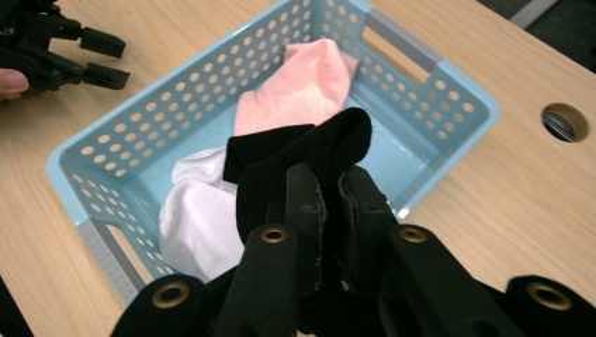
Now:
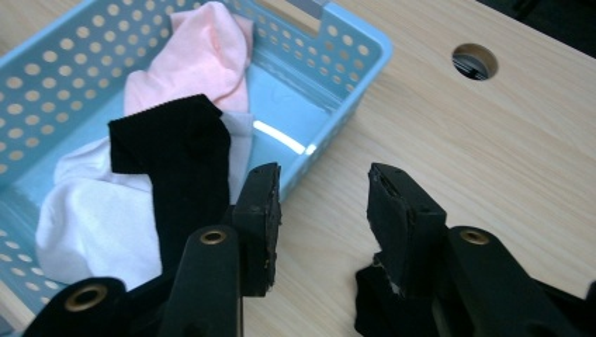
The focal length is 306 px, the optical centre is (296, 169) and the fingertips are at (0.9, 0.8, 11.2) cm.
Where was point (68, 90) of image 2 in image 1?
[196, 103]
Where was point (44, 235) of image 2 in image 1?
[167, 227]
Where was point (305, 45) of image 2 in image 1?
[406, 90]
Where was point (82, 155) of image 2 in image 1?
[197, 159]
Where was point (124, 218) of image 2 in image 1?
[229, 222]
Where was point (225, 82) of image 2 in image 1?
[325, 111]
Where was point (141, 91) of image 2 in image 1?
[251, 110]
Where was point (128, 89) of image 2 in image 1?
[240, 106]
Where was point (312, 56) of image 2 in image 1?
[411, 101]
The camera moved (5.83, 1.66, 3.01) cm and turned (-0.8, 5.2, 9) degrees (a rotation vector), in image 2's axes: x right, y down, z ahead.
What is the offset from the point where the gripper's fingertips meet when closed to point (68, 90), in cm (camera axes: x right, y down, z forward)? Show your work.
In image 1: (196, 103)
Lens distortion: small
Corrected for the turn = (196, 103) rotated by (0.8, -5.2, -9) degrees = (154, 115)
Shift in x = 154 − 68 = 86 px
Pixels from centre = 154 − 296 = -142 px
Depth = (focal length × move right − pixels from centre × move ahead) ÷ shift = (306 × 5.83 − (-142) × 3.01) ÷ 86 = (1783.98 − (-427.42)) ÷ 86 = 2211.4 ÷ 86 = 25.7 cm
Right of the camera ≈ -19.4 cm
Down from the camera ≈ -6.7 cm
Offset = (right, down, depth) − fingertips = (-19.4, -6.7, 25.7) − (0.9, 0.8, 11.2) = (-20.3, -7.5, 14.5) cm
Between the fingers? no
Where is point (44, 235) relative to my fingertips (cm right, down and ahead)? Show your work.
In image 1: (167, 227)
Lens distortion: small
Corrected for the turn = (167, 227) rotated by (0.8, -5.2, -9) degrees = (144, 247)
Shift in x = 144 − 44 = 100 px
Pixels from centre = 144 − 296 = -152 px
Depth = (focal length × move right − pixels from centre × move ahead) ÷ shift = (306 × 5.83 − (-152) × 3.01) ÷ 100 = (1783.98 − (-457.52)) ÷ 100 = 2241.5 ÷ 100 = 22.4 cm
Right of the camera ≈ -18.7 cm
Down from the camera ≈ 4.9 cm
Offset = (right, down, depth) − fingertips = (-18.7, 4.9, 22.4) − (0.9, 0.8, 11.2) = (-19.6, 4.1, 11.2) cm
Between the fingers? no
